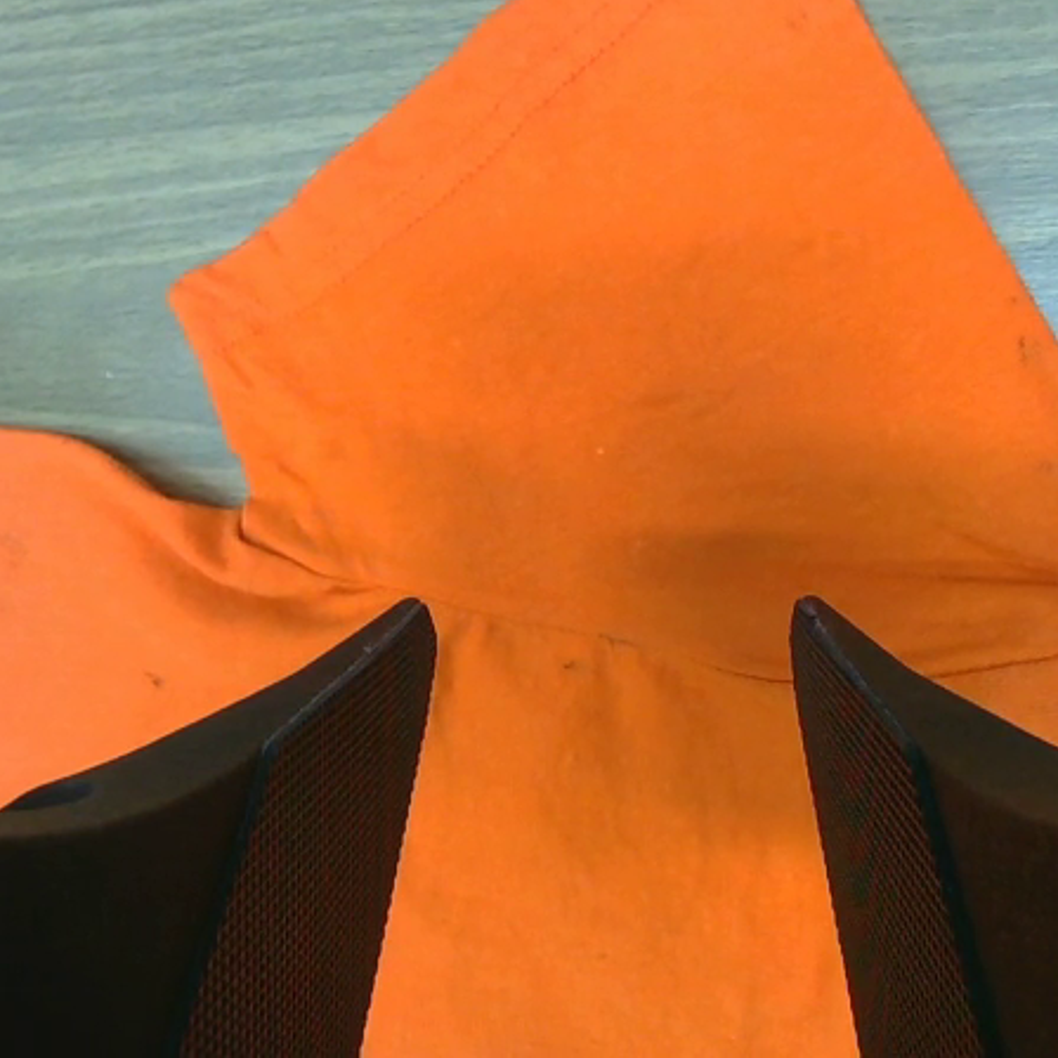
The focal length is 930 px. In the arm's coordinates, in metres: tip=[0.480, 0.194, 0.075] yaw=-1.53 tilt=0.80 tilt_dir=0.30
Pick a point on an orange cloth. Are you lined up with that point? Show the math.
Orange cloth: pixel (645, 343)
Going straight down, the gripper lands at: (680, 560)
Error right in the image ≈ -0.006 m
Error up in the image ≈ 0.047 m
Image right, in the arm's axes = (cos(yaw), sin(yaw)) = (cos(-1.53), sin(-1.53)) = (0.041, -0.999)
Image up, in the arm's axes = (-sin(yaw), cos(yaw)) = (0.999, 0.041)
Move = error right × image right + error up × image up = -0.006 × (0.041, -0.999) + 0.047 × (0.999, 0.041) = (0.047, 0.008) m
Target = tip + move = (0.480, 0.194) + (0.047, 0.008) = (0.527, 0.202) m
Length of the move = √(0.047² + 0.008²) = 0.048 m
Lined up (within 0.02 m)? 0.048 ≥ 0.02, so no
